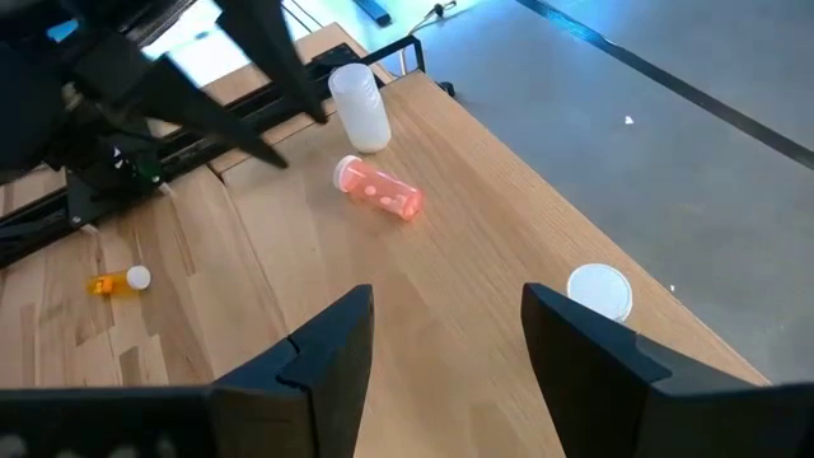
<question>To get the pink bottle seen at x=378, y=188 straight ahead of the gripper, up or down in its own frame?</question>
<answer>Down.</answer>
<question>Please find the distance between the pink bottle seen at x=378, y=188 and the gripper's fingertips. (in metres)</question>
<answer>0.201 m.</answer>
